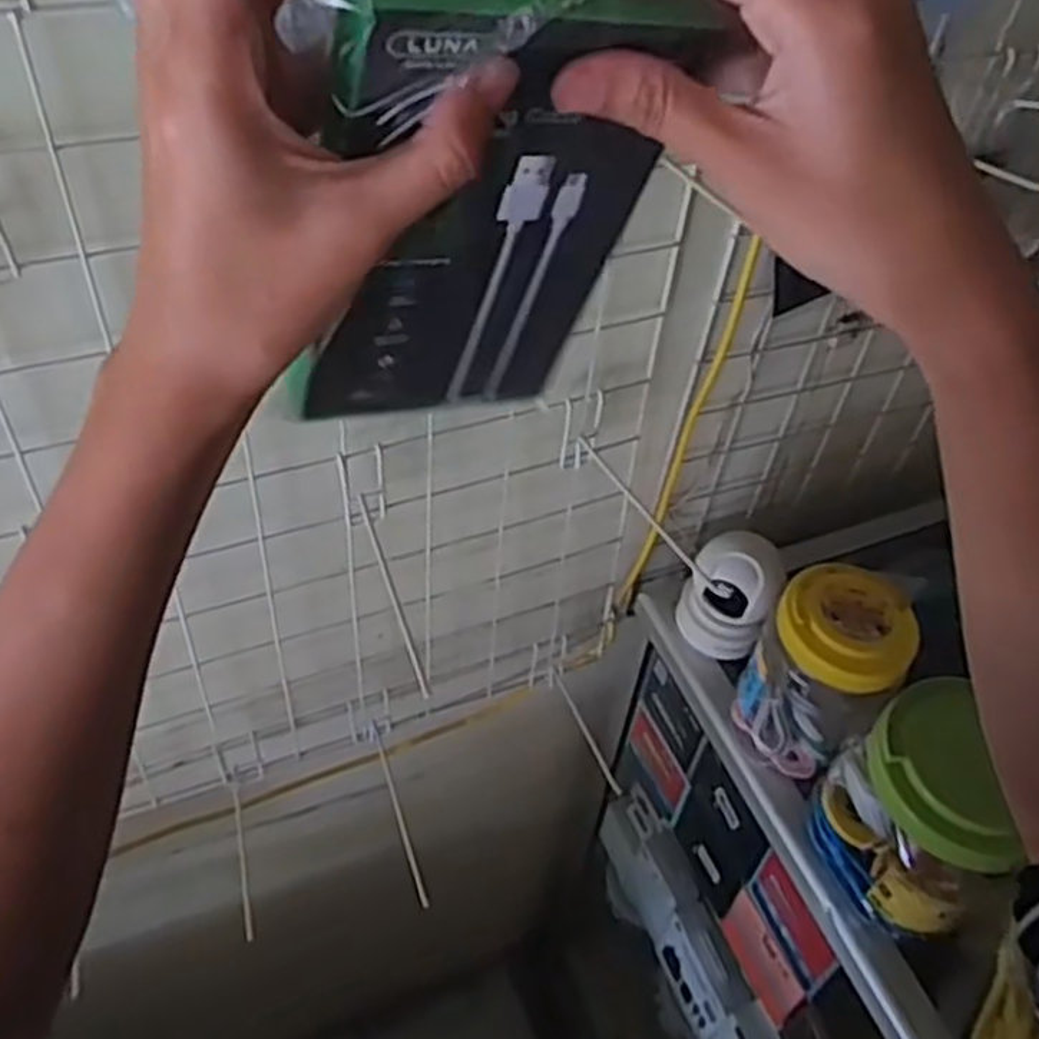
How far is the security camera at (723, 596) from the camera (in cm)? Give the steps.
Edge pixels: (756, 533), (703, 655)
True span ≈ 11.0 cm
Span in pixels = √((756 - 703)² + (655 - 533)²) = 133 px
Focal length ≈ 1000 px
Depth = focal length × true span / span in pixels = 1000 × 11.0 / 133 = 82.7 cm
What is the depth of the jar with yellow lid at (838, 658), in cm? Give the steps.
Edge pixels: (882, 573), (783, 775)
True span ≈ 16.9 cm
Span in pixels = √((882 - 783)² + (775 - 573)²) = 225 px
Depth = focal length × true span / span in pixels = 1000 × 16.9 / 225 = 75.1 cm
